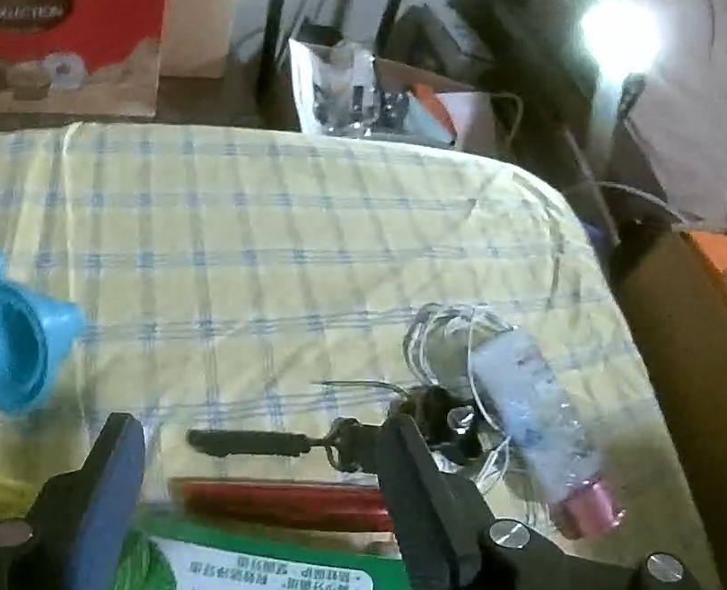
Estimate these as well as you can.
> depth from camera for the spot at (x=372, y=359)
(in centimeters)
Around 32cm.
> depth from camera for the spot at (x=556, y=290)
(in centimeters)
Around 41cm.
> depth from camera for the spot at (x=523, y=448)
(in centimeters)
Around 28cm.
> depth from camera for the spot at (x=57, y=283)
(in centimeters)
Around 28cm.
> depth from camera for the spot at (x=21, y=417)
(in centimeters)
Around 22cm.
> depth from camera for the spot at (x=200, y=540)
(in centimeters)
Around 16cm.
